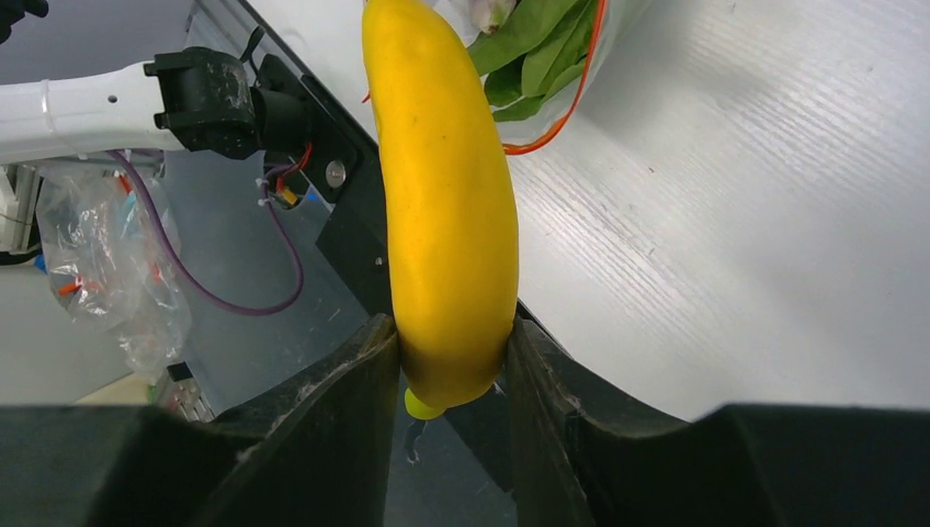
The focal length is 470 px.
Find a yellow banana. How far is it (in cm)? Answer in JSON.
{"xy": [443, 161], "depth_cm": 12.4}
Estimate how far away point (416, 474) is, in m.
0.486
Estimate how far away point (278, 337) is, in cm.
60.8
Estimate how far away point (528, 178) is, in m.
0.386
